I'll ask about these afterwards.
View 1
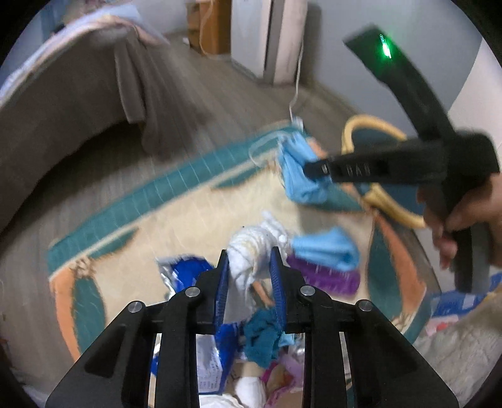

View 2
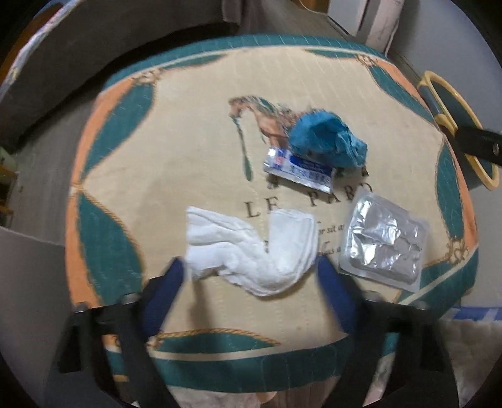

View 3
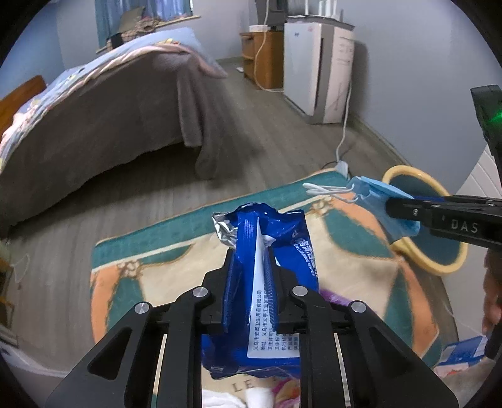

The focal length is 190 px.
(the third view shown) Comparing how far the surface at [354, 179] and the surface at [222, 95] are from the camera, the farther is the surface at [222, 95].
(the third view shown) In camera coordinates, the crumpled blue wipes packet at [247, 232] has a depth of 145 millimeters.
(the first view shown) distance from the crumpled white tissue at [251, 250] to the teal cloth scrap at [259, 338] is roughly 90 millimeters
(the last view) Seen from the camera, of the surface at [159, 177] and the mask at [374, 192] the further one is the surface at [159, 177].
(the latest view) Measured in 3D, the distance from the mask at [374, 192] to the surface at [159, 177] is 753 millimeters.
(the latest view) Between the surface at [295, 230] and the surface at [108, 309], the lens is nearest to the surface at [295, 230].
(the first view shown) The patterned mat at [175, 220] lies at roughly 228 millimeters from the camera.
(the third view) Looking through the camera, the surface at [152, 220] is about 588 millimeters away.
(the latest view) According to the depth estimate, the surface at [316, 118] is 913 millimeters from the camera.
